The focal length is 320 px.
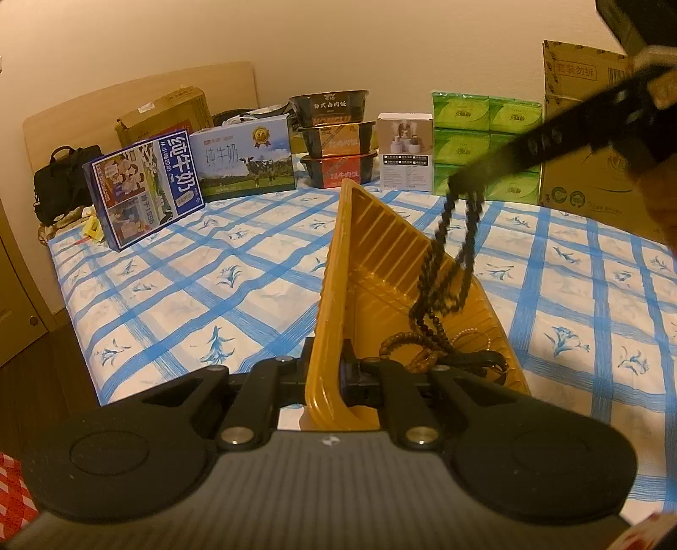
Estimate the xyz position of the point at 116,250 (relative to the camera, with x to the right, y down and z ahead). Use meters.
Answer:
(-0.500, -0.041, 0.617)

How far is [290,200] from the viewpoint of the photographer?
0.75 metres

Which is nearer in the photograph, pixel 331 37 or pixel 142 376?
pixel 142 376

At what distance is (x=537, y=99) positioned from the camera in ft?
2.99

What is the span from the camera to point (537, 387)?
247 mm

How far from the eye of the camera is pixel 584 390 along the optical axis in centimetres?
22.5

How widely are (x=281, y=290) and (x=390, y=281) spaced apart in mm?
162

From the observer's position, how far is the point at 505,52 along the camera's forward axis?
87.7cm

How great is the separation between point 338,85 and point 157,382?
1.52 m

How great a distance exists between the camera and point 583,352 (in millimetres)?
265

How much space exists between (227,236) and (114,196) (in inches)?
11.73

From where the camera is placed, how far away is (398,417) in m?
0.07

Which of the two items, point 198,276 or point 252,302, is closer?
point 252,302

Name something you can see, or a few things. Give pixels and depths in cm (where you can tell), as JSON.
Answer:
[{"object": "brown bead bracelet", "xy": [405, 345]}, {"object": "pale bead bracelet", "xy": [473, 336]}, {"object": "yellow ribbed tray", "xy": [381, 253], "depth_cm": 33.0}, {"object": "blue-checked sheet", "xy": [211, 270], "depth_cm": 49.7}, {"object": "dark band", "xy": [473, 360]}, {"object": "necklace", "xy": [452, 270]}]

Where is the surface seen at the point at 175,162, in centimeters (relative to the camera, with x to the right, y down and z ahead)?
(-38.9, -26.6, 69.7)

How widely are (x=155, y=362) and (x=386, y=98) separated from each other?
4.575 ft

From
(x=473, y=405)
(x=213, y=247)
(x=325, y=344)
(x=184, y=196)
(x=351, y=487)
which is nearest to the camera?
(x=351, y=487)

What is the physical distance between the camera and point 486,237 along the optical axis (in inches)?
20.17
